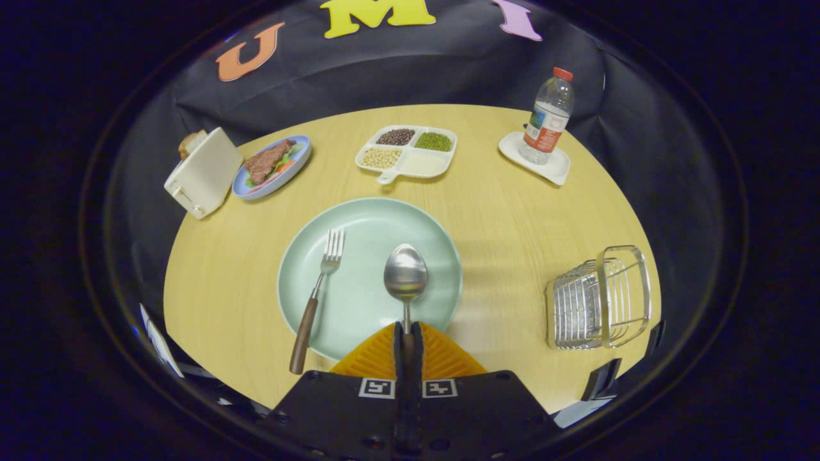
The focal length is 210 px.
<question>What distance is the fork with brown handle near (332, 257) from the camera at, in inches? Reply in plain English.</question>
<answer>The fork with brown handle near (332, 257) is at a depth of 9.2 inches.</answer>
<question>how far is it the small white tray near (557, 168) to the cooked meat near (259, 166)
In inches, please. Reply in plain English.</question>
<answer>The direct distance between the small white tray near (557, 168) and the cooked meat near (259, 166) works out to 23.3 inches.</answer>
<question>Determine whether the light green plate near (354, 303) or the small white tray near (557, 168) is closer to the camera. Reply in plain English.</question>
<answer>Depth-wise, of the light green plate near (354, 303) and the small white tray near (557, 168), the nearer is the light green plate.</answer>
